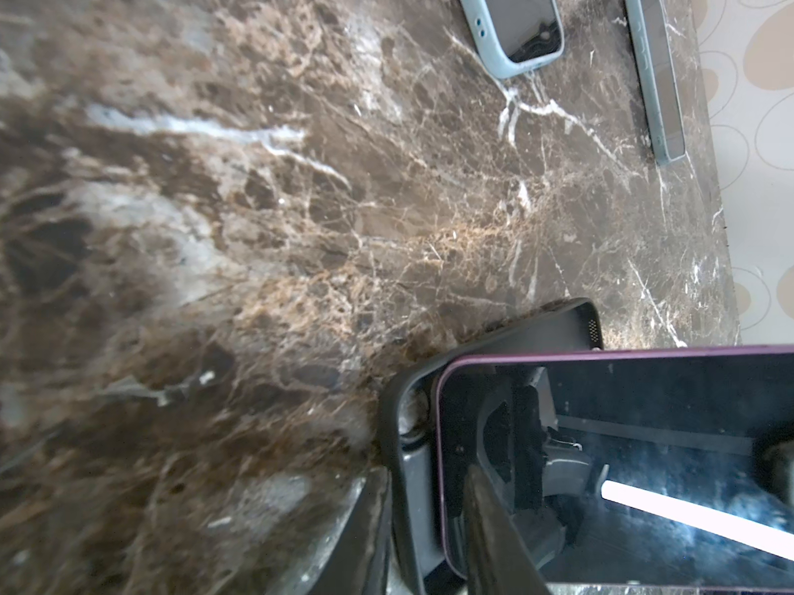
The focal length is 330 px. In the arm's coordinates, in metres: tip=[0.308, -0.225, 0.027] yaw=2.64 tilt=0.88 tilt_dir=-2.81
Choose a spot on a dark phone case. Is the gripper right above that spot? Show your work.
Dark phone case: pixel (577, 323)
Going straight down, the gripper lands at: (400, 478)
Gap right in the image ≈ 0.123 m
Gap up in the image ≈ 0.049 m
Image right, in the arm's axes = (cos(yaw), sin(yaw)) = (cos(2.64), sin(2.64)) = (-0.877, 0.481)
Image up, in the arm's axes = (-sin(yaw), cos(yaw)) = (-0.481, -0.877)
Move = gap right · image right + gap up · image up = 0.123 · (-0.877, 0.481) + 0.049 · (-0.481, -0.877) = (-0.131, 0.016) m
Goal = tip + move = (0.308, -0.225) + (-0.131, 0.016) = (0.177, -0.209) m
Distance to move = √((-0.131)² + 0.016²) = 0.132 m
Lined up (within 0.02 m)? 0.132 ≥ 0.02, so no
